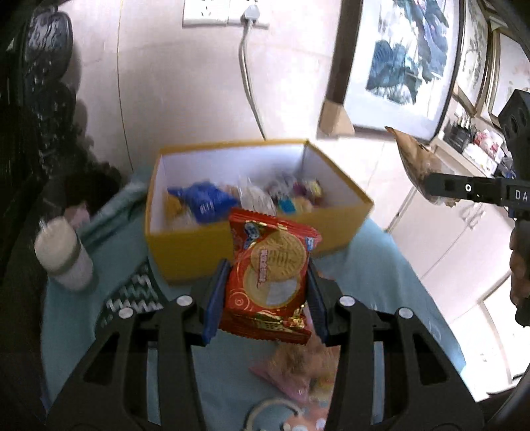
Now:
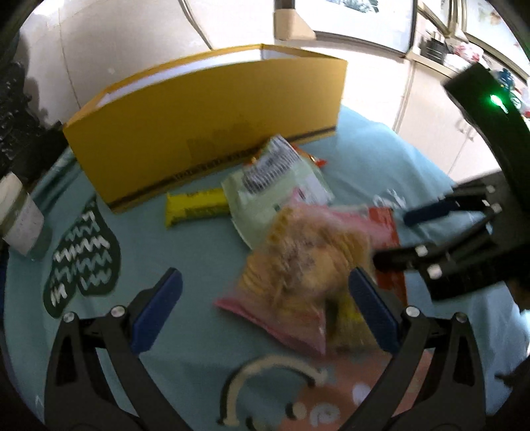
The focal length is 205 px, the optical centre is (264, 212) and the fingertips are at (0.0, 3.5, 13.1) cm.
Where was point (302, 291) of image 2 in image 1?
[300, 373]
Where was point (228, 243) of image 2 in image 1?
[266, 343]
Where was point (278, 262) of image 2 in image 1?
[294, 358]
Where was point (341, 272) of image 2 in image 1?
[324, 367]
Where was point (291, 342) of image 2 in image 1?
[290, 394]
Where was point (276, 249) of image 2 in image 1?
[294, 352]
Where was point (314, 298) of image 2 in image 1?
[305, 377]
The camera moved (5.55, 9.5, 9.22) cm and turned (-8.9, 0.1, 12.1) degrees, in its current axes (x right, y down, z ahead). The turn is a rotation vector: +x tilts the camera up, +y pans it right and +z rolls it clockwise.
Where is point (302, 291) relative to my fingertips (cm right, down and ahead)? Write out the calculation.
In image 1: (300, 373)
Lens distortion: too large to triangulate
Depth by eye ≈ 11.2 cm
Right of the camera ≈ 2.2 cm
Down from the camera ≈ 4.7 cm
From the fingertips = (right, down, depth) − fingertips = (2.2, 4.7, 11.2) − (0.0, 3.5, 13.1) = (2.2, 1.2, -1.9) cm
Between the fingers? maybe
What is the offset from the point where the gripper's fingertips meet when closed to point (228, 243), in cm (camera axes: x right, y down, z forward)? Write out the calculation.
In image 1: (266, 343)
Lens distortion: too large to triangulate
Depth by eye ≈ 16.8 cm
Right of the camera = (x − centre x) × depth ÷ focal length = (228 − 264) × 16.8 ÷ 205 = -3.0 cm
Down from the camera = (y − centre y) × depth ÷ focal length = (243 − 212) × 16.8 ÷ 205 = 2.5 cm
From the fingertips = (right, down, depth) − fingertips = (-3.0, 2.5, 16.8) − (0.0, 3.5, 13.1) = (-3.0, -1.0, 3.7) cm
Between the fingers? no
